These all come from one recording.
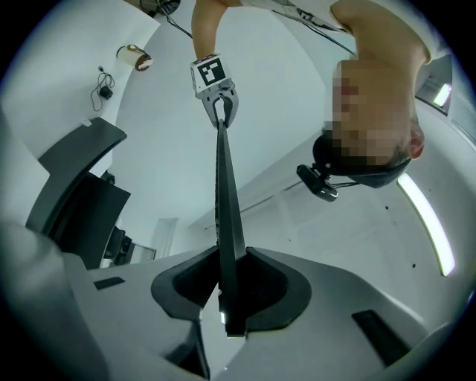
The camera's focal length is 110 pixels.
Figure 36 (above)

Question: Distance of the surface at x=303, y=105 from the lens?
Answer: It's 102 cm away.

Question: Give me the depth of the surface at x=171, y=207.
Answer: About 242 cm.

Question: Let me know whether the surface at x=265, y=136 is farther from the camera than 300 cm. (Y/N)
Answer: N.

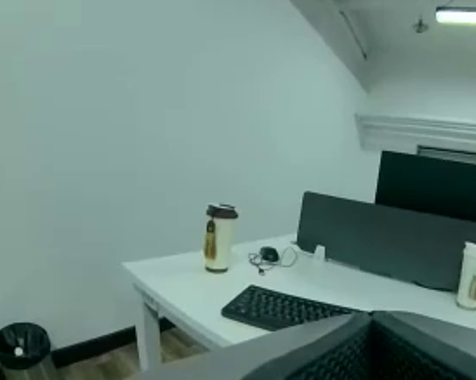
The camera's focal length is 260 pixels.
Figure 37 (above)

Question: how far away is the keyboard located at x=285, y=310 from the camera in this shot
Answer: Depth: 55 cm.

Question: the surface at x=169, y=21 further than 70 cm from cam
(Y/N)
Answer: Y.

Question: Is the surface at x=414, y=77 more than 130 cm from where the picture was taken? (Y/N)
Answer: Y.

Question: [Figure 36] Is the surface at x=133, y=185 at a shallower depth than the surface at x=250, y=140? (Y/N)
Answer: N.

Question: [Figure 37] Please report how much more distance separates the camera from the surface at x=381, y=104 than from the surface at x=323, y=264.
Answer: The surface at x=381, y=104 sits 245 cm further back.

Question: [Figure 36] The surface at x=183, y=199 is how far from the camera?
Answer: Its depth is about 223 cm.

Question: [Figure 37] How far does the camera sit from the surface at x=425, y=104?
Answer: The depth is 289 cm.

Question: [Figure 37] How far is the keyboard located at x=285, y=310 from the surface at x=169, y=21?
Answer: Estimated: 148 cm.

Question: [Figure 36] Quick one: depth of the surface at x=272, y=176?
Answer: 194 cm from the camera.

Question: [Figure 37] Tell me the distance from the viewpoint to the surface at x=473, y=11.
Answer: Approximately 143 cm.

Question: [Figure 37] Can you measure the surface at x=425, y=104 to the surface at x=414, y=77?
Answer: 49 cm or so.

